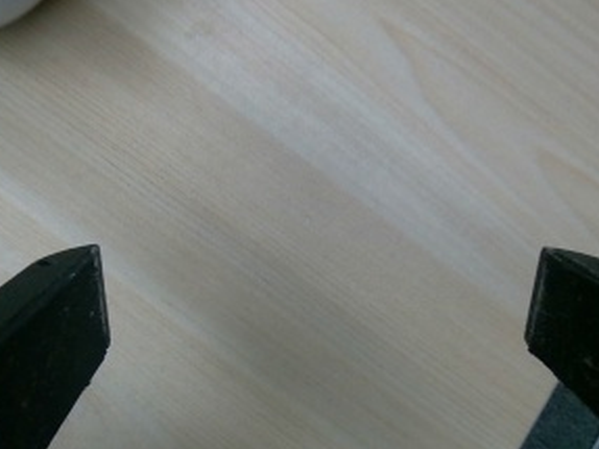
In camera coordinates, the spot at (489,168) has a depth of 19 cm.
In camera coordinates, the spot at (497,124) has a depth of 20 cm.
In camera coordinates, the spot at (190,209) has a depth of 17 cm.
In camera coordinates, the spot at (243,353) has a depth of 17 cm.
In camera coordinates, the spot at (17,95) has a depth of 17 cm.
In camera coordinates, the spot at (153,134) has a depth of 18 cm.
